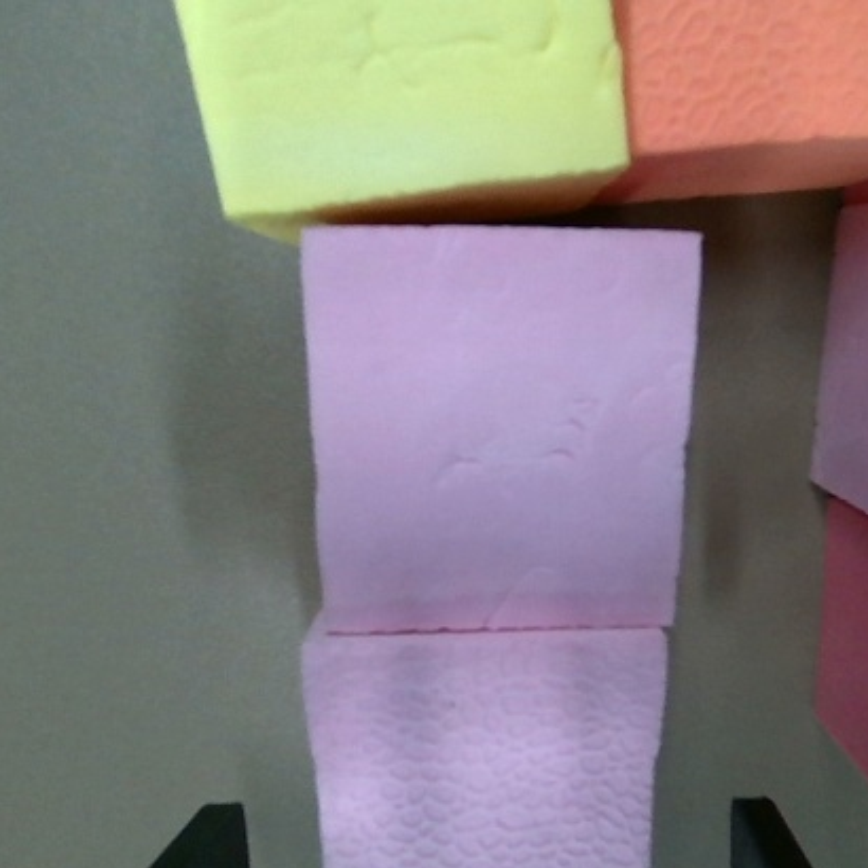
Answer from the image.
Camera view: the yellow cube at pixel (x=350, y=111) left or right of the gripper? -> left
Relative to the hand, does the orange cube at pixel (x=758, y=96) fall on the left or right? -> right
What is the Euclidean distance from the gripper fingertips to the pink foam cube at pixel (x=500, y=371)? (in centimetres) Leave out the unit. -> 9.1
